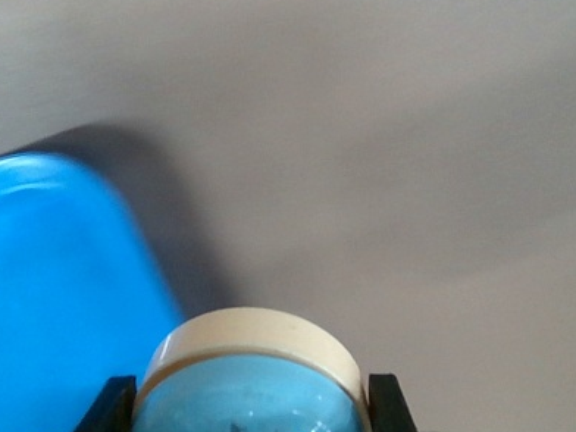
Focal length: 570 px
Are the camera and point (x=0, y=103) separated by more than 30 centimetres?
nope
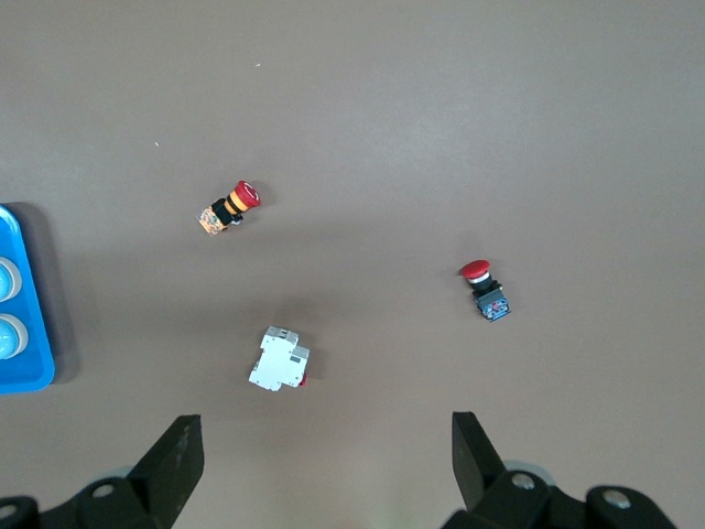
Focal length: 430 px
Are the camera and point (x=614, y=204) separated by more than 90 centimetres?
nope
